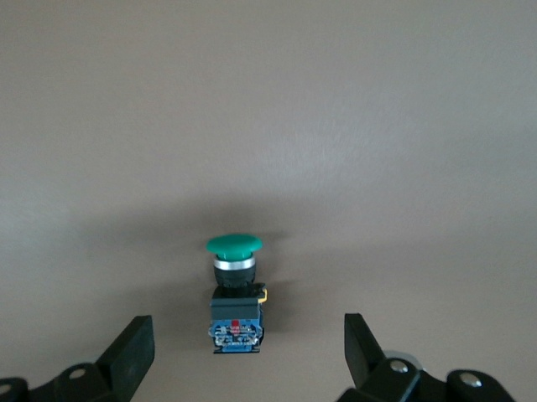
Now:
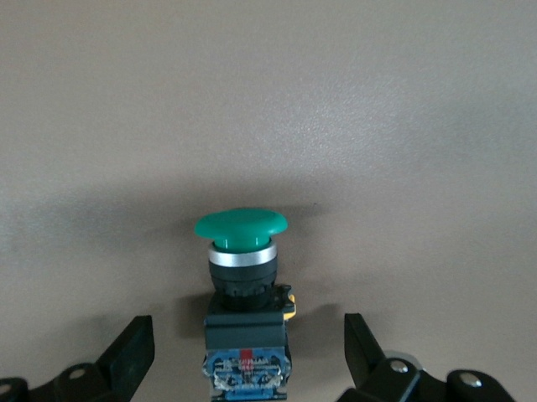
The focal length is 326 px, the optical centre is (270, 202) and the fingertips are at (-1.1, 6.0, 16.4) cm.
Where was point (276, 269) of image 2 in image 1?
[255, 271]
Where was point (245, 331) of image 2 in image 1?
[235, 309]
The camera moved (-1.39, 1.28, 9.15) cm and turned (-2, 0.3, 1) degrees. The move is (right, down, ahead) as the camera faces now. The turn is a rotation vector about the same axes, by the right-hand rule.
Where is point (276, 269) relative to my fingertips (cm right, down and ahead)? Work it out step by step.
In image 1: (255, 271)
Lens distortion: small
Without the rotation = (255, 271) rotated by (2, -0.3, -1) degrees = (254, 259)
Disparity in x = 254 - 276 = -22 px
Pixels from centre = 254 - 270 = -16 px
Depth = (focal length * move right - pixels from centre * move ahead) / disparity = (326 * (-1.39) - (-16) * 9.15) / (-22) = (-453.14 - (-146.4)) / (-22) = -306.74 / (-22) = 13.9 cm
Right of the camera = (x - centre x) * depth / focal length = (276 - 270) * 13.9 / 326 = 0.3 cm
Down from the camera = (y - centre y) * depth / focal length = (269 - 202) * 13.9 / 326 = 2.9 cm
From the fingertips = (right, down, depth) - fingertips = (0.3, 2.9, 13.9) - (-1.1, 6.0, 16.4) = (1.4, -3.1, -2.5) cm
Would the fingertips close on that exact spot? no
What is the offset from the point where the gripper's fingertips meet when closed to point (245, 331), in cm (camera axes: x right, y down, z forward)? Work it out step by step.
In image 1: (235, 309)
Lens distortion: small
Without the rotation = (235, 309) rotated by (2, -0.3, -1) degrees = (235, 297)
Disparity in y = 297 - 331 = -34 px
Pixels from centre = 297 - 202 = 95 px
Depth = (focal length * move down - pixels from centre * move ahead) / disparity = (326 * 1.28 - 95 * 9.15) / (-34) = (417.28 - 869.25) / (-34) = -451.97 / (-34) = 13.3 cm
Right of the camera = (x - centre x) * depth / focal length = (245 - 270) * 13.3 / 326 = -1.0 cm
Down from the camera = (y - centre y) * depth / focal length = (331 - 202) * 13.3 / 326 = 5.3 cm
From the fingertips = (right, down, depth) - fingertips = (-1.0, 5.3, 13.3) - (-1.1, 6.0, 16.4) = (0.1, -0.7, -3.1) cm
Would the fingertips close on that exact spot? maybe
